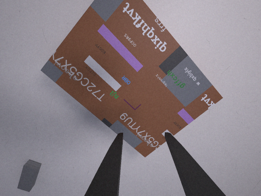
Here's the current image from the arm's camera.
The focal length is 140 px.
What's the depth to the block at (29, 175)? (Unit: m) ~0.307 m
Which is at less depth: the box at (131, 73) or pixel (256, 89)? The box at (131, 73)
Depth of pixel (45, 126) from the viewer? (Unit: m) ~0.286 m
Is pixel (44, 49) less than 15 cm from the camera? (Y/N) N
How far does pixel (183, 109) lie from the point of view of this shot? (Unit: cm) ~22.7 cm
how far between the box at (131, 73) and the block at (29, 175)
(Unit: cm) ~32.7 cm
